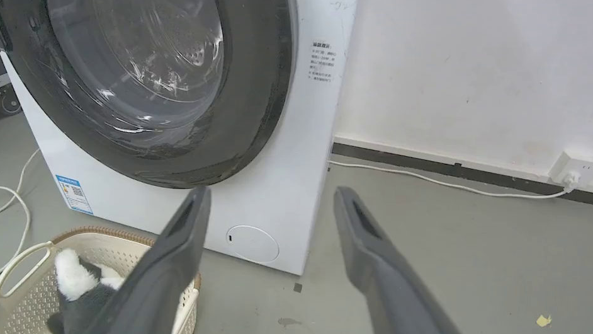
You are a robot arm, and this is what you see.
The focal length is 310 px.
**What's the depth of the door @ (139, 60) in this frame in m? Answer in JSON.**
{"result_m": 0.493}

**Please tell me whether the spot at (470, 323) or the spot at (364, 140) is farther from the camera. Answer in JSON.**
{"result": "spot at (364, 140)"}

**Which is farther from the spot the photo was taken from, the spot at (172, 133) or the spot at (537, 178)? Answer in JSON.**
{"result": "spot at (537, 178)"}

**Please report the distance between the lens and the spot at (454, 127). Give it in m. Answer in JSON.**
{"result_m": 0.966}

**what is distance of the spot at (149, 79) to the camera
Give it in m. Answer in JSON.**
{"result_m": 0.506}

